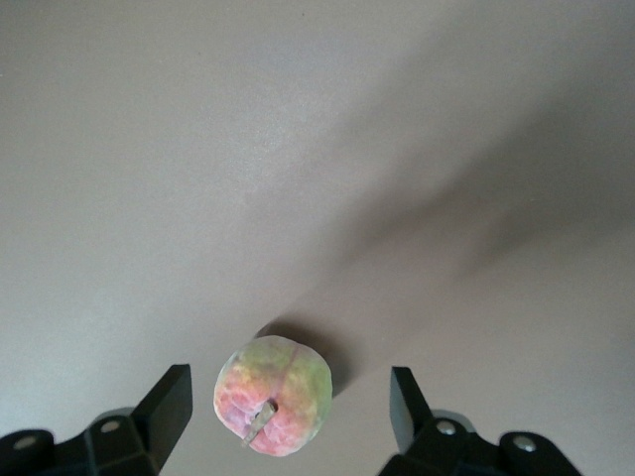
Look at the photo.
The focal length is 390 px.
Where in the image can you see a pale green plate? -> No pale green plate in this image
